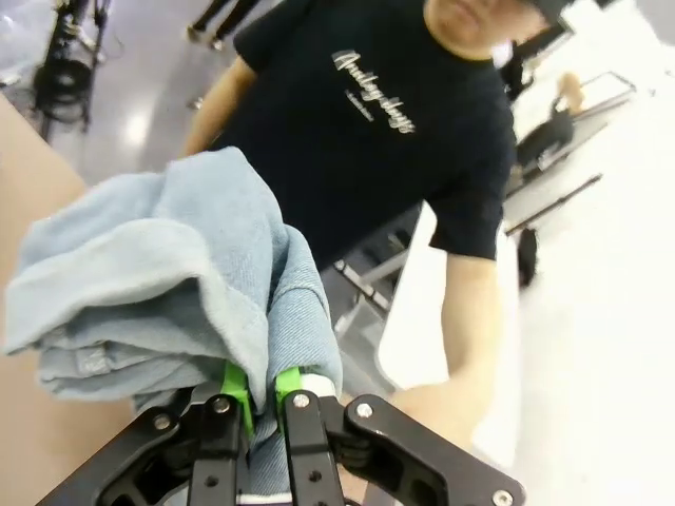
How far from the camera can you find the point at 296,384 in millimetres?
112

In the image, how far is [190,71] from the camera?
7.260 ft

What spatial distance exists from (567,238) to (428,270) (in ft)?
5.14

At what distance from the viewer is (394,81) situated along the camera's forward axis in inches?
18.76

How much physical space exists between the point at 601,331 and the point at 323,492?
1.91m

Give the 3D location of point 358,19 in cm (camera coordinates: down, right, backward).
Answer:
(-33.0, 2.9, -45.2)

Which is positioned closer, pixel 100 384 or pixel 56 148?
pixel 100 384

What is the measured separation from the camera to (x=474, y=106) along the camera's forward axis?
18.88 inches

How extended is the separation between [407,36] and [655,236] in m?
1.88

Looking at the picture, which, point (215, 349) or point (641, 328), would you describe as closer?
point (215, 349)

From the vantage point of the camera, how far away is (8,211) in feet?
1.47

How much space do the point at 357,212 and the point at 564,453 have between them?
4.468ft

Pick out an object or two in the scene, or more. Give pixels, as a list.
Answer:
- pale denim (179, 285)

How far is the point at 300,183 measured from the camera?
1.951 ft

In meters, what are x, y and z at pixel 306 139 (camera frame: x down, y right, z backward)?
(-0.181, -0.045, -0.553)

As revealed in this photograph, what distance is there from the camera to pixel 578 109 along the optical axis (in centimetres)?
225.2

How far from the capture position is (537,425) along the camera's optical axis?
1433 millimetres

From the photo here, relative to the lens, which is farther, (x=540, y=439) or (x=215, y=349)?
(x=540, y=439)
